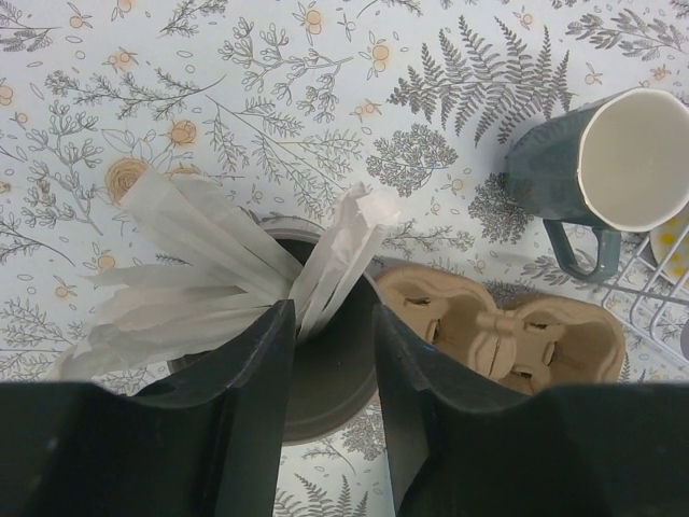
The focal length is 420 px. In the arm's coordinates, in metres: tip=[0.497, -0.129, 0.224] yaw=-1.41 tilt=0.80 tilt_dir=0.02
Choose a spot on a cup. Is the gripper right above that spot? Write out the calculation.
Cup: at (604, 166)
Going straight down, the gripper lands at: (320, 294)
Error right in the image ~ 0.183 m
Error up in the image ~ 0.069 m
Image right, in the arm's axes = (cos(yaw), sin(yaw)) = (cos(-1.41), sin(-1.41)) = (0.160, -0.987)
Image up, in the arm's axes = (-sin(yaw), cos(yaw)) = (0.987, 0.160)
Move = error right * image right + error up * image up = 0.183 * (0.160, -0.987) + 0.069 * (0.987, 0.160) = (0.097, -0.170) m
New position = tip + move = (0.497, -0.129) + (0.097, -0.170) = (0.594, -0.299) m
Distance to move = sqrt(0.097**2 + (-0.170)**2) = 0.196 m
Lined up (within 0.02 m)? 0.196 >= 0.02, so no
